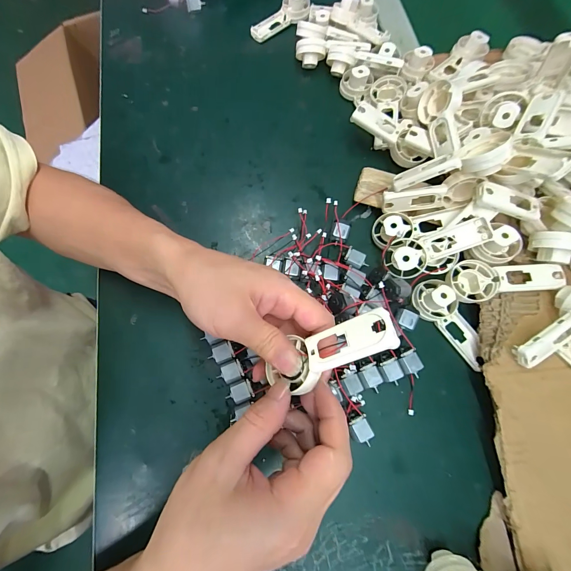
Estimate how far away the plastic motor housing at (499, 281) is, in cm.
28.3
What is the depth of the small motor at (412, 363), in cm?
28.3
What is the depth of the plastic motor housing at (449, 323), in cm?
28.9
